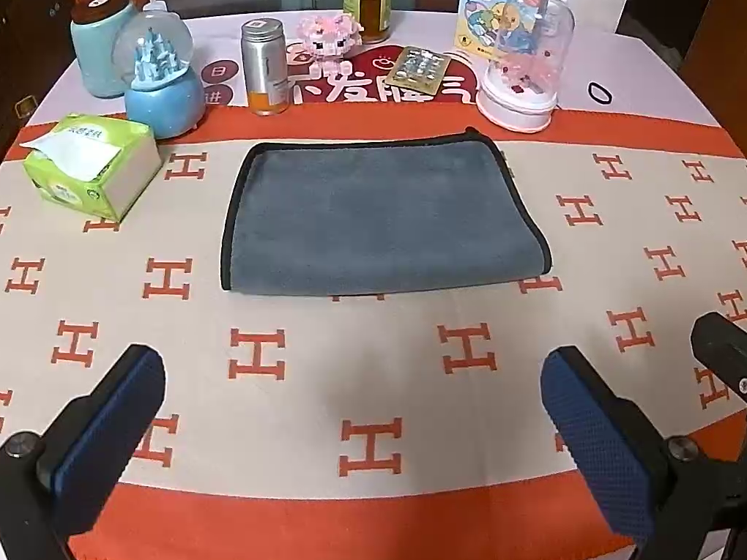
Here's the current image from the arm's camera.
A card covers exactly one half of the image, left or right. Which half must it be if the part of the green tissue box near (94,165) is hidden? Left.
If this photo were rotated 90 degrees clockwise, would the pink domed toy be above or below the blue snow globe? Below.
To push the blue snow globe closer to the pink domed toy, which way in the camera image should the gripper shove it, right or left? Right.
